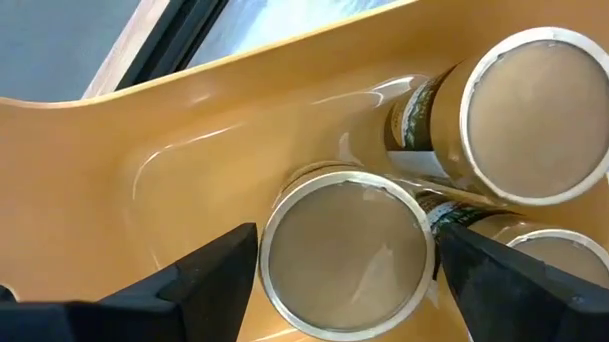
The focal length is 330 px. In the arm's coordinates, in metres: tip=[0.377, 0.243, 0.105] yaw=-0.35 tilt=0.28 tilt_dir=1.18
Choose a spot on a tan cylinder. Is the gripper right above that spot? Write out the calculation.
Tan cylinder: at (510, 131)
Going straight down, the gripper lands at: (352, 239)
Offset right in the picture ≈ 0.051 m
Offset up in the picture ≈ 0.036 m
Picture right, in the arm's axes = (cos(yaw), sin(yaw)) = (cos(-0.35), sin(-0.35)) = (0.939, -0.343)
Picture up, in the arm's axes = (-sin(yaw), cos(yaw)) = (0.343, 0.939)
Move = offset right · picture right + offset up · picture up = 0.051 · (0.939, -0.343) + 0.036 · (0.343, 0.939) = (0.060, 0.016) m
New position = tip + move = (0.377, 0.243) + (0.060, 0.016) = (0.437, 0.259) m
Distance to move = √(0.060² + 0.016²) = 0.062 m
Lined up (within 0.02 m)? 0.062 ≥ 0.02, so no
